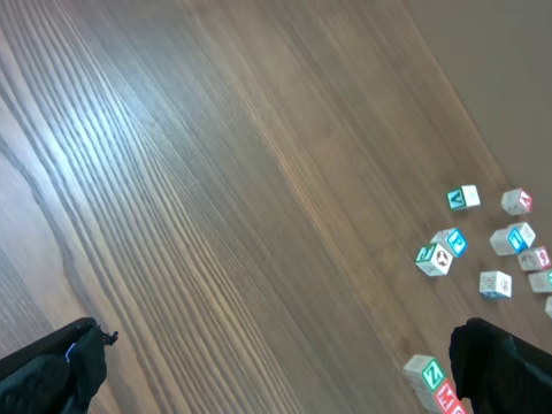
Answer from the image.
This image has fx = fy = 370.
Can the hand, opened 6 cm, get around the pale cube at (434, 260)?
yes
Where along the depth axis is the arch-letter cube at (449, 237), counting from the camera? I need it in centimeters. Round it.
50 cm
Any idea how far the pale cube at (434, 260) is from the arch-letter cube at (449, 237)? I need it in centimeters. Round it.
5 cm
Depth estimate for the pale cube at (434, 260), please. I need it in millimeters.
473 mm
